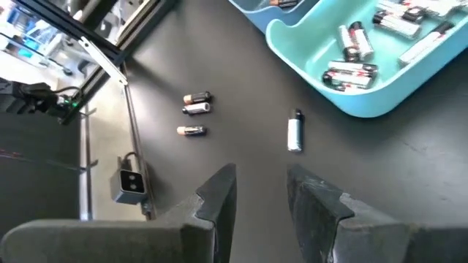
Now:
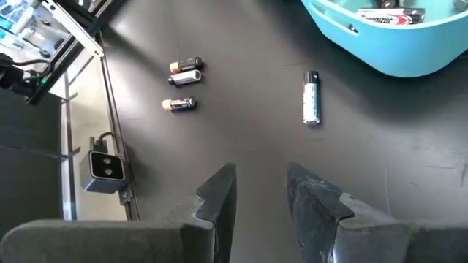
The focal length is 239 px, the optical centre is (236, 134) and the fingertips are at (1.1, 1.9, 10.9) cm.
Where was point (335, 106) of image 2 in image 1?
[313, 136]
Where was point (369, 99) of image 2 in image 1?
[339, 132]
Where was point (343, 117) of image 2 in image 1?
[319, 146]
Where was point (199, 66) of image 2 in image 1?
[209, 99]
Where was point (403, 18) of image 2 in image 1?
[361, 71]
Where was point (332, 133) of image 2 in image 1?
[311, 158]
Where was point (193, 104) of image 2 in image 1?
[203, 131]
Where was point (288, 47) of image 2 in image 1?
[278, 87]
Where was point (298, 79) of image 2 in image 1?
[285, 114]
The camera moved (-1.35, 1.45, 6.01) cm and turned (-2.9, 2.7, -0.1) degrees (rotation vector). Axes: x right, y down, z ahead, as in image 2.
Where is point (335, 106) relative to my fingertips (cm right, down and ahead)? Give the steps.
Same point in image 1: (313, 136)
Lens distortion: small
Without the rotation = (313, 136) rotated by (2.9, -2.7, 0.1) degrees = (301, 124)
Disparity in x = 301 - 335 = -34 px
Pixels from centre = 301 - 236 = 65 px
Depth = (focal length * move right - pixels from centre * move ahead) / disparity = (239 * (-1.35) - 65 * 6.01) / (-34) = (-322.65 - 390.65) / (-34) = -713.3 / (-34) = 21.0 cm
Right of the camera = (x - centre x) * depth / focal length = (335 - 236) * 21.0 / 239 = 8.7 cm
Down from the camera = (y - centre y) * depth / focal length = (106 - 134) * 21.0 / 239 = -2.5 cm
Offset = (right, down, depth) - fingertips = (8.7, -2.5, 21.0) - (1.1, 1.9, 10.9) = (7.6, -4.4, 10.1) cm
Between the fingers? no
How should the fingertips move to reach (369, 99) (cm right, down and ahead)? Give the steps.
Same point in image 1: (339, 132)
Lens distortion: small
Without the rotation = (339, 132) rotated by (2.9, -2.7, 0.1) degrees = (326, 120)
Disparity in x = 326 - 369 = -43 px
Pixels from centre = 326 - 236 = 90 px
Depth = (focal length * move right - pixels from centre * move ahead) / disparity = (239 * (-1.35) - 90 * 6.01) / (-43) = (-322.65 - 540.9) / (-43) = -863.55 / (-43) = 20.1 cm
Right of the camera = (x - centre x) * depth / focal length = (369 - 236) * 20.1 / 239 = 11.2 cm
Down from the camera = (y - centre y) * depth / focal length = (99 - 134) * 20.1 / 239 = -2.9 cm
Offset = (right, down, depth) - fingertips = (11.2, -2.9, 20.1) - (1.1, 1.9, 10.9) = (10.1, -4.8, 9.2) cm
Between the fingers? no
